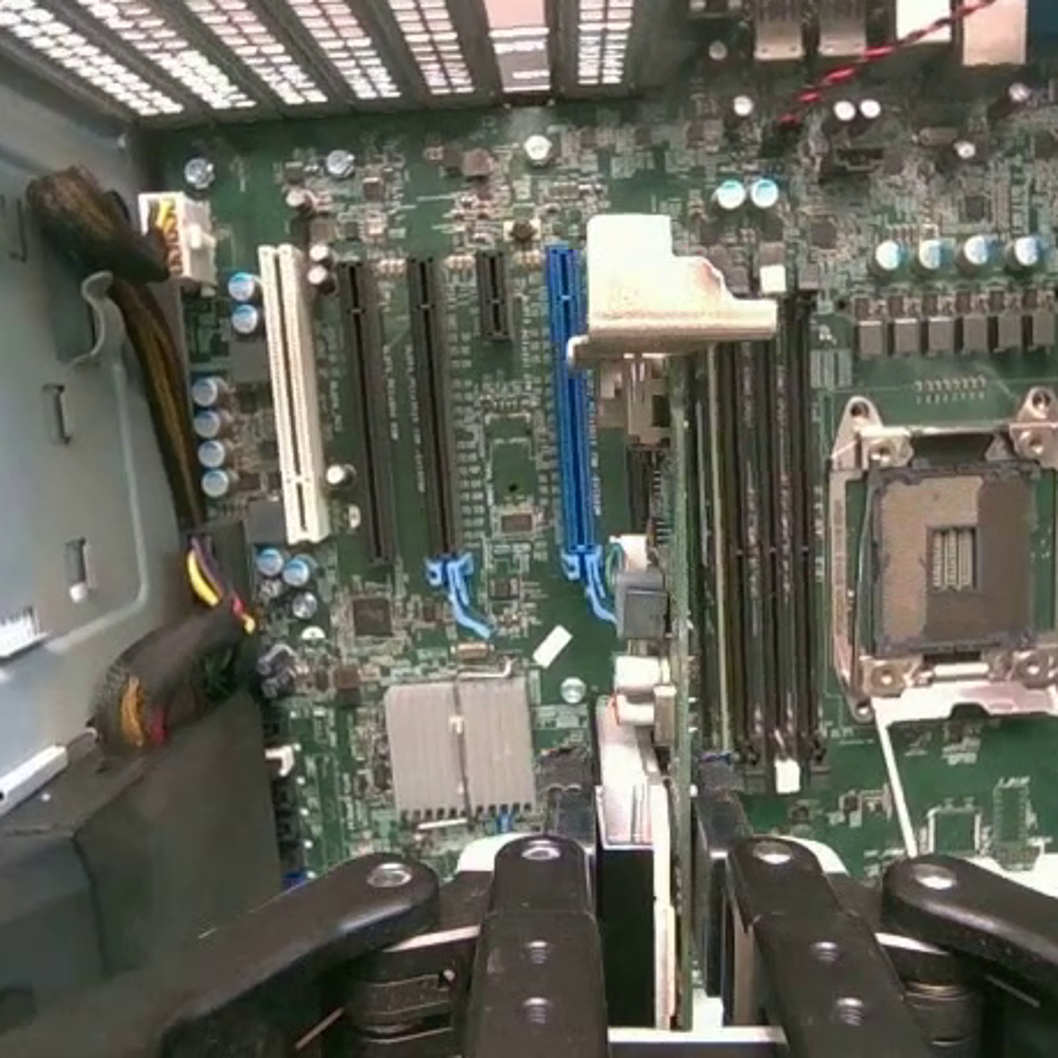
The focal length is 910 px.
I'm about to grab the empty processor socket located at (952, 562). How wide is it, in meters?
approximately 0.049 m

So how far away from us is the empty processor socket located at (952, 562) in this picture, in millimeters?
approximately 282 mm

